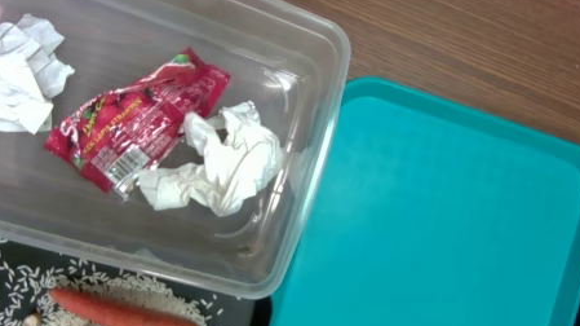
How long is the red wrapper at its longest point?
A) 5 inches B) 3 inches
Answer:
A)
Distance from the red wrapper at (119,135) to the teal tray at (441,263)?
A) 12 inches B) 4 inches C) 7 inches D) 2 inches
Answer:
A)
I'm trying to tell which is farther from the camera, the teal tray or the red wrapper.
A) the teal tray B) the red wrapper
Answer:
A)
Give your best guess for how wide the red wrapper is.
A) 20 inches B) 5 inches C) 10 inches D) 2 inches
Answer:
D)
